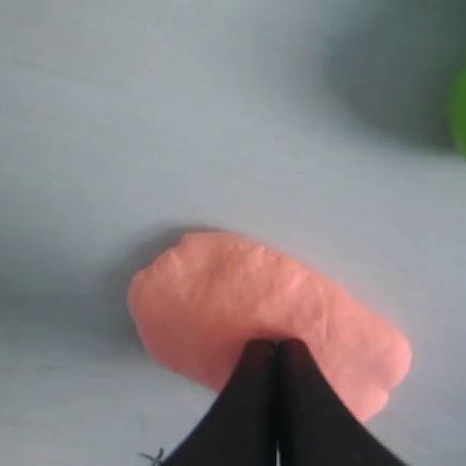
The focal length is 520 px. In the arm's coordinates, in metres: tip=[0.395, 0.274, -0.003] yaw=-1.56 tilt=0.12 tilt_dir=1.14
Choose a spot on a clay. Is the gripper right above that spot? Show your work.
Clay: pixel (221, 291)
Spot straight below the gripper: (283, 351)
Error right in the picture ≈ -0.015 m
Error up in the picture ≈ 0.019 m
Picture right, in the arm's axes = (cos(yaw), sin(yaw)) = (cos(-1.56), sin(-1.56)) = (0.011, -1.000)
Picture up, in the arm's axes = (-sin(yaw), cos(yaw)) = (1.000, 0.011)
Move = error right · picture right + error up · picture up = -0.015 · (0.011, -1.000) + 0.019 · (1.000, 0.011) = (0.019, 0.015) m
New position = tip + move = (0.395, 0.274) + (0.019, 0.015) = (0.414, 0.289) m
Length of the move = √(0.019² + 0.015²) = 0.024 m
Lined up (within 0.02 m)? 0.024 ≥ 0.02, so no
